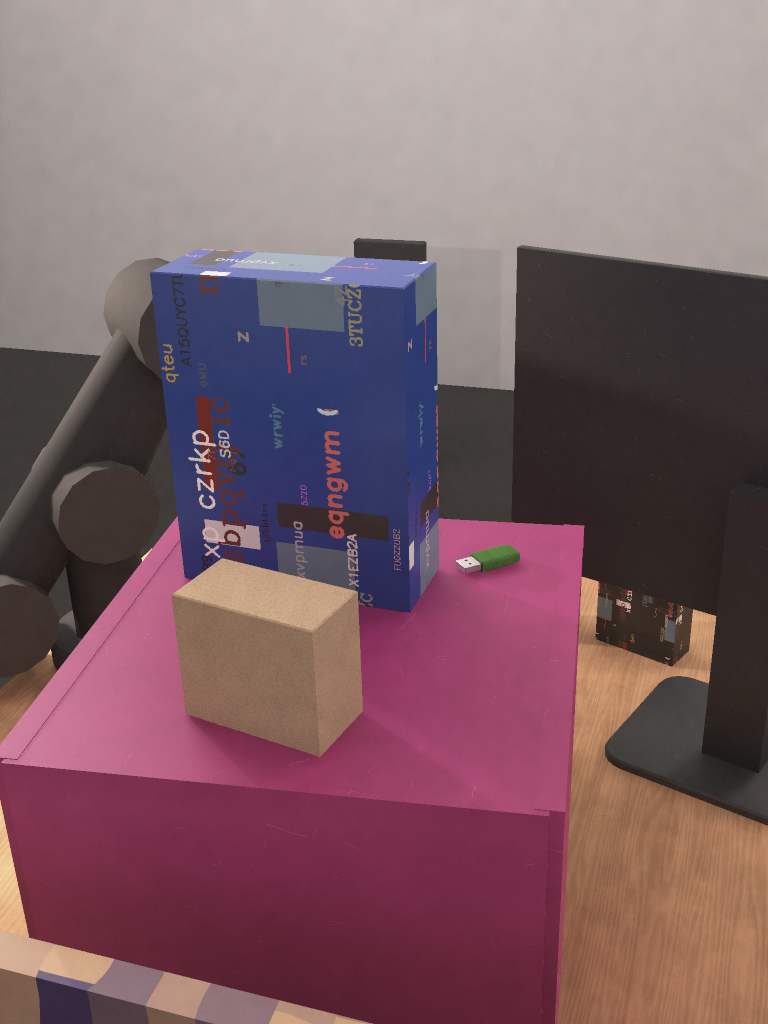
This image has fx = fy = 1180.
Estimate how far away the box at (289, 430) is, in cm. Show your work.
Physical span ≈ 16.5 cm
Opposite edges: (168, 432), (437, 429)
Span in pixels = √((437 - 168)² + (432 - 429)²) = 269 px
Depth = focal length × physical span / span in pixels = 1180 × 16.5 / 269 = 72.4 cm
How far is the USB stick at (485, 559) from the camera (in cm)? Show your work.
Physical span ≈ 4.2 cm
Opposite edges: (458, 567), (517, 551)
Span in pixels = √((517 - 458)² + (567 - 551)²) = 61 px
Depth = focal length × physical span / span in pixels = 1180 × 4.2 / 61 = 81.2 cm
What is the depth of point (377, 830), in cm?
57.4
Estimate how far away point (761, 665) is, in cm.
103.8
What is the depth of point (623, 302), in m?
1.018
